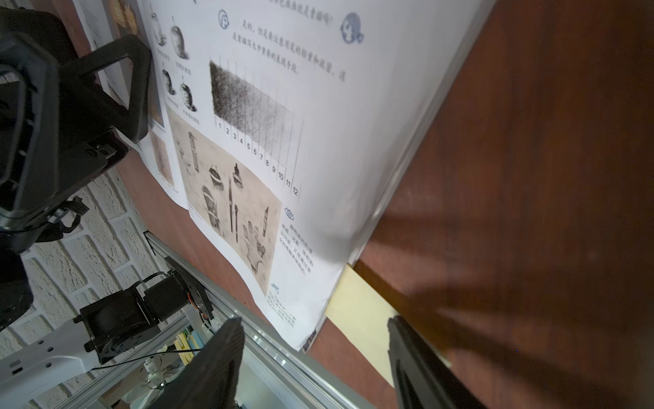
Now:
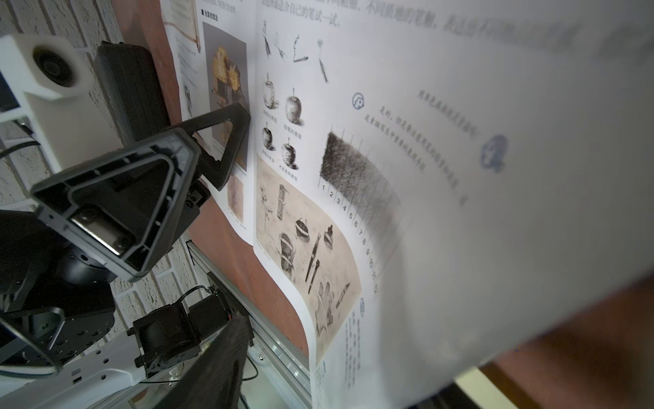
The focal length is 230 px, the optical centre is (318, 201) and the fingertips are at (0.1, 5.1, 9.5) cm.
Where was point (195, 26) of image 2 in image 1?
out of view
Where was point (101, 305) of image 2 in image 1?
[8, 277]
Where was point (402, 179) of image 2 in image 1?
[280, 88]
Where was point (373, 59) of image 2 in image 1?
out of view
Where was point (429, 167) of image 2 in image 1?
[300, 65]
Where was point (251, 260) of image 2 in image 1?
[191, 228]
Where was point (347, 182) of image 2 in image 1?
[236, 112]
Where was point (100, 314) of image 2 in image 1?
[8, 287]
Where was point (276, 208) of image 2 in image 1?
[192, 160]
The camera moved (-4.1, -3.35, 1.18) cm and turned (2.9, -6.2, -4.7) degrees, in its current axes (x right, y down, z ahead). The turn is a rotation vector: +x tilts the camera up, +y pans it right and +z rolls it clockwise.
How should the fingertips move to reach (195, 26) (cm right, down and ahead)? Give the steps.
Match in image 1: out of view, so can't triangulate
Depth by eye ≈ 18.9 cm
Right of the camera ≈ -10.2 cm
Down from the camera ≈ -13.5 cm
From the fingertips = (right, down, depth) − fingertips = (-10.2, -13.5, 18.9) − (0.1, 5.1, 9.5) = (-10.3, -18.6, 9.4) cm
Would closing now pinch that exact spot? no
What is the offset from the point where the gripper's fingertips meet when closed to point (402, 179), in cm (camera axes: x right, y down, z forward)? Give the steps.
Match in image 1: (280, 88)
Lens distortion: small
Without the rotation = (280, 88) rotated by (-2.9, 6.2, 4.7) degrees = (314, 101)
Parallax in x = 314 − 402 = -88 px
Pixels from centre = 314 − 318 = -4 px
Depth = (focal length × move right − pixels from centre × move ahead) / parallax = (230 × (-4.1) − (-4) × 1.18) / (-88) = (-943 − (-4.72)) / (-88) = -938.28 / (-88) = 10.7 cm
Right of the camera = (x − centre x) × depth / focal length = (402 − 318) × 10.7 / 230 = 3.9 cm
Down from the camera = (y − centre y) × depth / focal length = (179 − 201) × 10.7 / 230 = -1.0 cm
From the fingertips = (right, down, depth) − fingertips = (3.9, -1.0, 10.7) − (0.1, 5.1, 9.5) = (3.8, -6.1, 1.2) cm
Would closing now pinch that exact spot? no
